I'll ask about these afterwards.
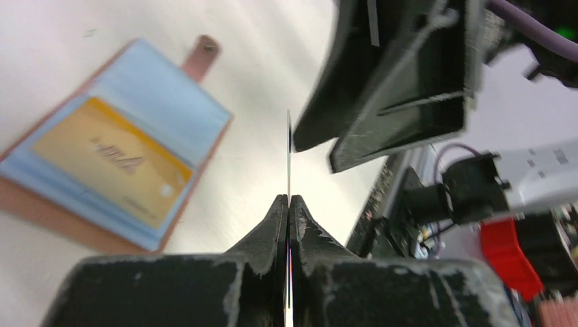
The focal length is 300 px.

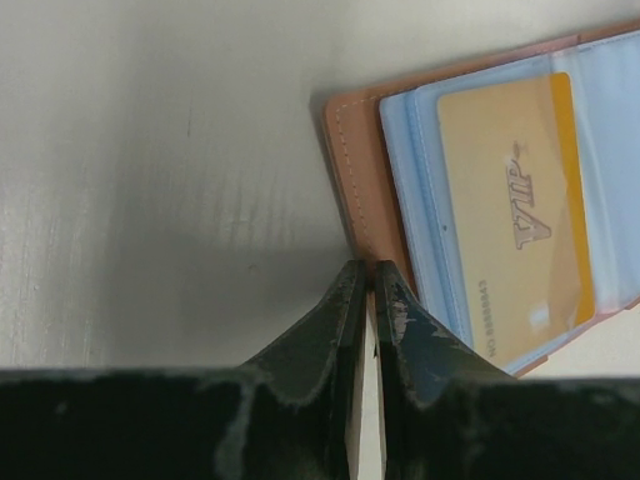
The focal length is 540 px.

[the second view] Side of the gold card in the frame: right.
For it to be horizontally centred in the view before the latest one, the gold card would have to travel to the right.
